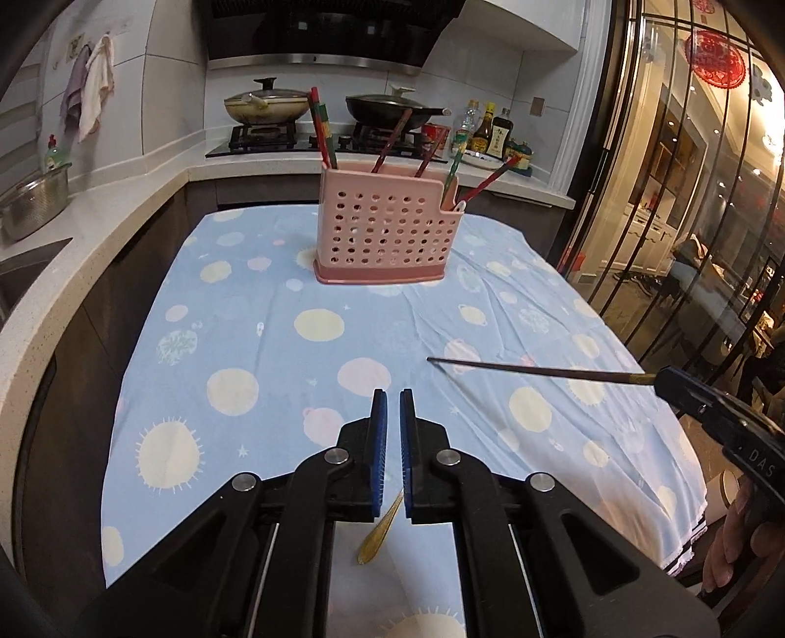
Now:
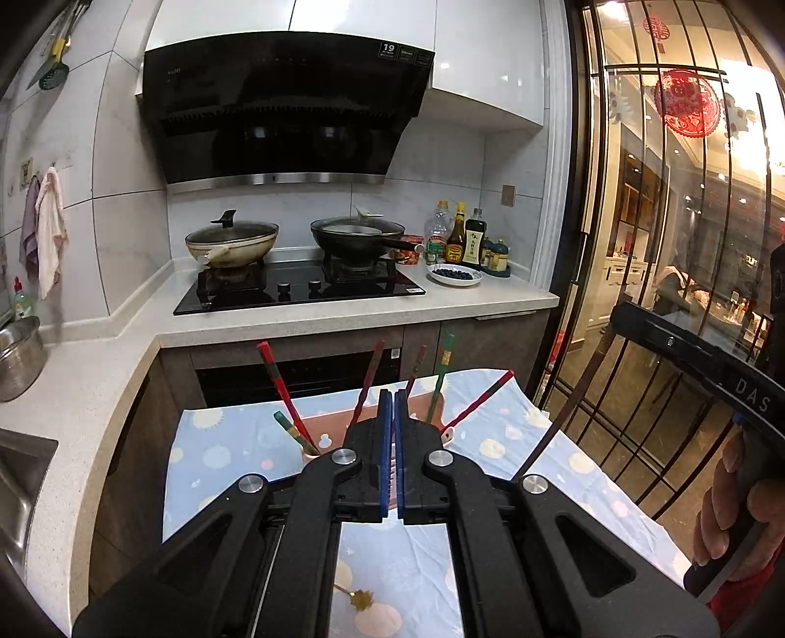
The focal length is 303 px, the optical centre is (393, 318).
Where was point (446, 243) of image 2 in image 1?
[472, 136]
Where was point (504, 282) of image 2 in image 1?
[524, 179]
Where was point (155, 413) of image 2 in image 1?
[172, 238]
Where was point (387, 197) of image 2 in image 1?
[422, 89]
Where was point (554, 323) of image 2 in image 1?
[568, 228]
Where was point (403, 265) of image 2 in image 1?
[429, 147]
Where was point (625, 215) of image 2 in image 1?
[654, 170]
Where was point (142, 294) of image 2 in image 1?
[174, 146]
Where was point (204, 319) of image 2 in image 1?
[235, 158]
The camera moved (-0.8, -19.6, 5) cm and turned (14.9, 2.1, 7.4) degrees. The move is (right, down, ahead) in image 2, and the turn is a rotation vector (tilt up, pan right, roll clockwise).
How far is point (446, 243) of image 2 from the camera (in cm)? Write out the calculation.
Match in image 1: (472, 136)
Lens distortion: too large to triangulate
Estimated depth ≈ 125.9 cm
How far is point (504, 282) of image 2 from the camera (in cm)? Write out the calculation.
Match in image 1: (524, 179)
Lens distortion: too large to triangulate
Estimated depth ≈ 113.5 cm
